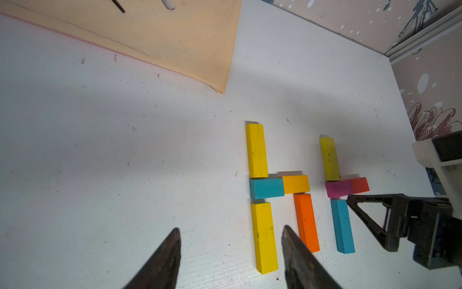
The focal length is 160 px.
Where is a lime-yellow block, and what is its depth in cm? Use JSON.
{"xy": [262, 217], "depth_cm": 25.6}
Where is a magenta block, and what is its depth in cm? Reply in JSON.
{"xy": [339, 189], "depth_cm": 33.6}
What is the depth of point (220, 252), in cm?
23.4
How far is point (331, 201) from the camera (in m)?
0.337
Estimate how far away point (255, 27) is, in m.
0.391
